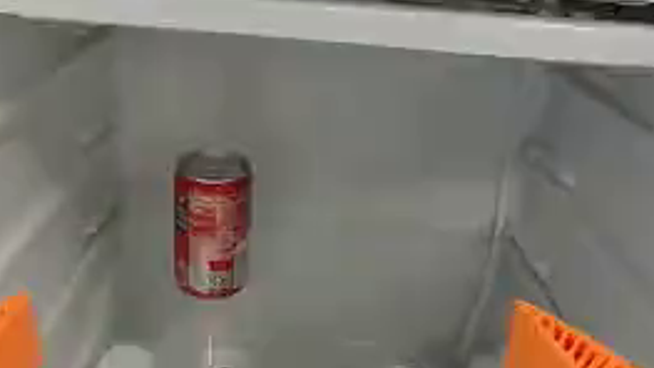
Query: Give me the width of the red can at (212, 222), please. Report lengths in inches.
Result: Maybe 2.1 in.
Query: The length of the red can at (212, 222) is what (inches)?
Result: Around 4.4 in, longest side.
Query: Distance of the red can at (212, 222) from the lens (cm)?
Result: I'd say 42.8 cm.
